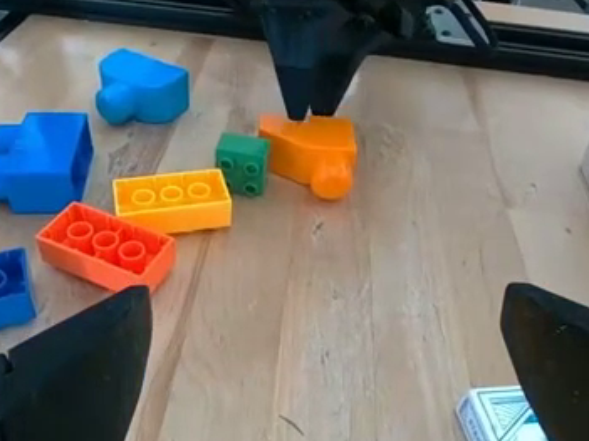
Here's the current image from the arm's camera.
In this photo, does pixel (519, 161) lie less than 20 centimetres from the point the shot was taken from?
no
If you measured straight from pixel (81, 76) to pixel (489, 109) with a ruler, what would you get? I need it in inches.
13.5
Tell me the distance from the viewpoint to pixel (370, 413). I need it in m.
0.246
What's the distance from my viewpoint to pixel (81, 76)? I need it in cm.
43.6
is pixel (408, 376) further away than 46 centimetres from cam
no
